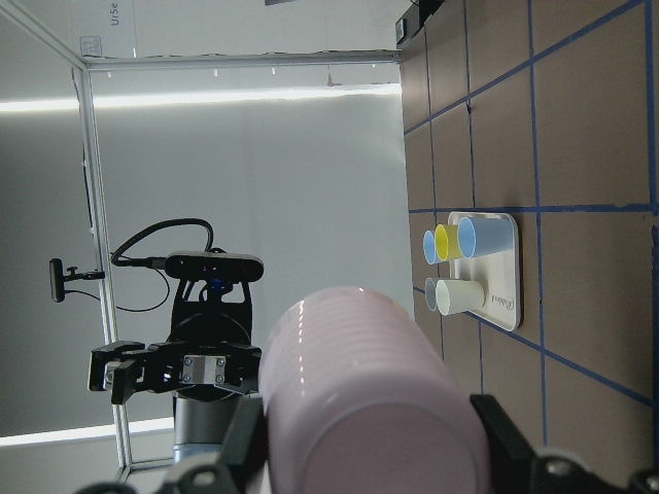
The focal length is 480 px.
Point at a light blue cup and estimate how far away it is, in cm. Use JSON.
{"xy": [481, 236], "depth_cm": 83.6}
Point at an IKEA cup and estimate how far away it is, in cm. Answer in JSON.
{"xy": [458, 295], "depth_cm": 99.5}
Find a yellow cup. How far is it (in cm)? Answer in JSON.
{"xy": [447, 244], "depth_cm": 97.6}
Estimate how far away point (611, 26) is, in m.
0.59
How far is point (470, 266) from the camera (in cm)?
106.1
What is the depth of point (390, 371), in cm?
11.8
